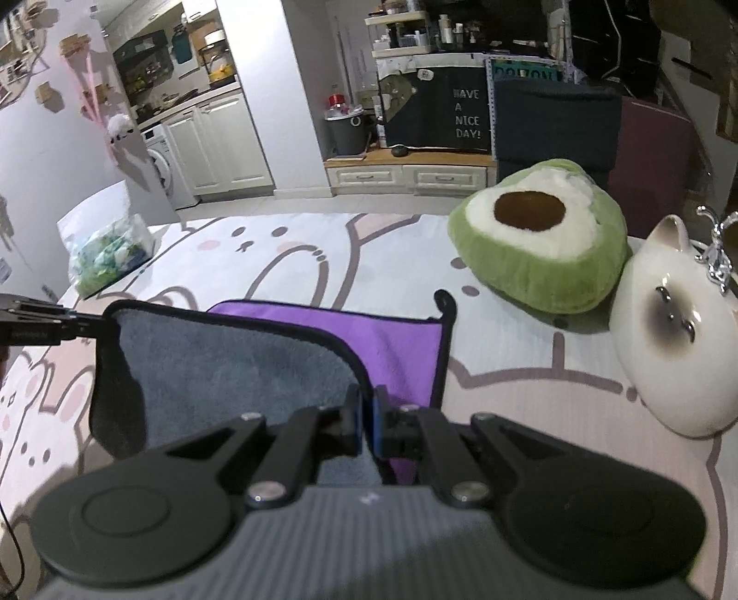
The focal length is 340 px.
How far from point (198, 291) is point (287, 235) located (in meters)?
0.145

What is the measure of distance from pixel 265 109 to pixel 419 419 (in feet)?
7.316

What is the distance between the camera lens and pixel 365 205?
1980mm

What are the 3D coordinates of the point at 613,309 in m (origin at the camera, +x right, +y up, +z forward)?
(0.214, 0.004, 0.245)

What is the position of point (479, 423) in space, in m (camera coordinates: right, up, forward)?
(0.029, -0.028, 0.083)

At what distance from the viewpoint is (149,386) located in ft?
0.670

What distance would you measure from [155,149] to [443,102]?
230.5cm

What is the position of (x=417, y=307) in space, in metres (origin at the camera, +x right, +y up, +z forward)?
(0.047, 0.006, 0.325)

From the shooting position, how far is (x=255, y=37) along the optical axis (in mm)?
1412

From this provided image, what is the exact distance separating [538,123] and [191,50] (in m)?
2.794

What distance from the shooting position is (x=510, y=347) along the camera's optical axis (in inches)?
10.78

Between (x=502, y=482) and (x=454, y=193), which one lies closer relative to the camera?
(x=502, y=482)

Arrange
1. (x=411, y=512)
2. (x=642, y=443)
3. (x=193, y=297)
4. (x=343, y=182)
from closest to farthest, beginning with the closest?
(x=411, y=512)
(x=642, y=443)
(x=193, y=297)
(x=343, y=182)

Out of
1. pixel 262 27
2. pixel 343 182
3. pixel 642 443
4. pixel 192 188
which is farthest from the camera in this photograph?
pixel 192 188

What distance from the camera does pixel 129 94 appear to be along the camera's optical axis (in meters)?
2.288

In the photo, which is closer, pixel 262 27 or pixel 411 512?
pixel 411 512

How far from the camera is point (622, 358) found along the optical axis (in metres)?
0.228

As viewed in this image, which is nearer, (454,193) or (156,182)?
(156,182)

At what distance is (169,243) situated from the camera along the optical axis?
540 mm

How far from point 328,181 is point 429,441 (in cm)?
221.2

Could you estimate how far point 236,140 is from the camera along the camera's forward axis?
2039 mm

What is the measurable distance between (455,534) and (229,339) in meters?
0.168

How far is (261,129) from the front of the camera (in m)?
1.912
